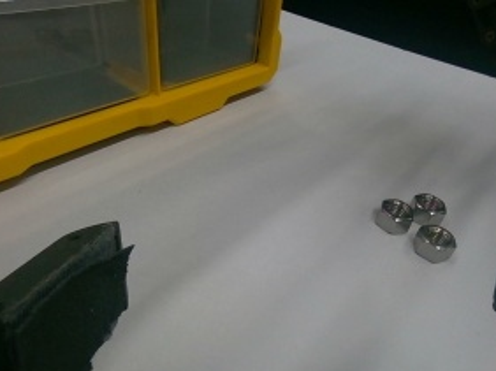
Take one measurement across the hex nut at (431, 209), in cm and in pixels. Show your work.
Real size ≈ 2.1 cm
Endpoints: (414, 209), (445, 209)
Size in pixels = 445 - 414 = 31 px
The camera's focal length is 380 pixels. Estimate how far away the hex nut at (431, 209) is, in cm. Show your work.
Depth = focal length · real size / size in pixels = 380 · 2.1 / 31 = 25.7 cm
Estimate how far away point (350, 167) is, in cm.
29.6
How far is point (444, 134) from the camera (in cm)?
36.3
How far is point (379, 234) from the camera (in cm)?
24.2
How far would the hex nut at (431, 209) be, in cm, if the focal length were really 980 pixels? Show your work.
Depth = focal length · real size / size in pixels = 980 · 2.1 / 31 = 66.4 cm
